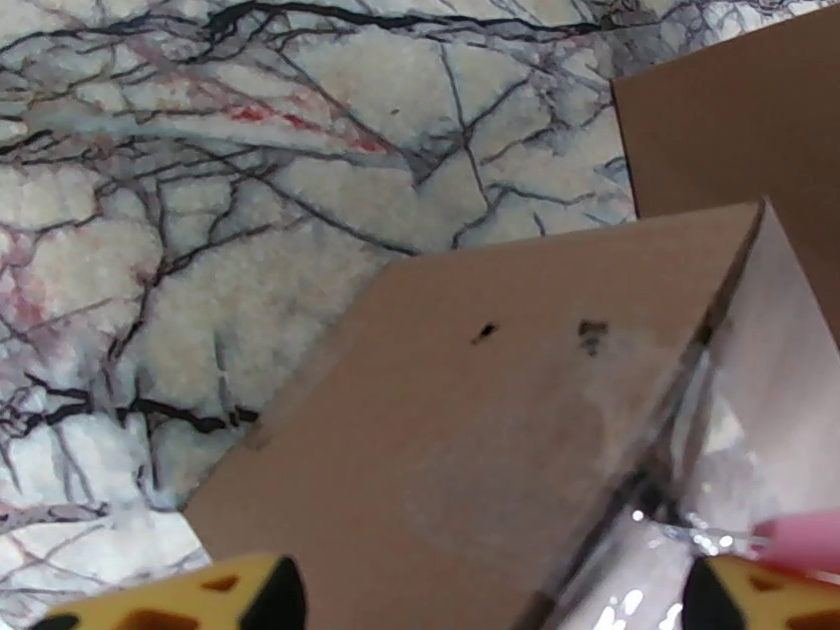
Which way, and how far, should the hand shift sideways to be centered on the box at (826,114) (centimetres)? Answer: Something like 16.0 centimetres to the right.
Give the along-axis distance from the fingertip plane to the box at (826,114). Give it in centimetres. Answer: Looks like 19.5 centimetres.
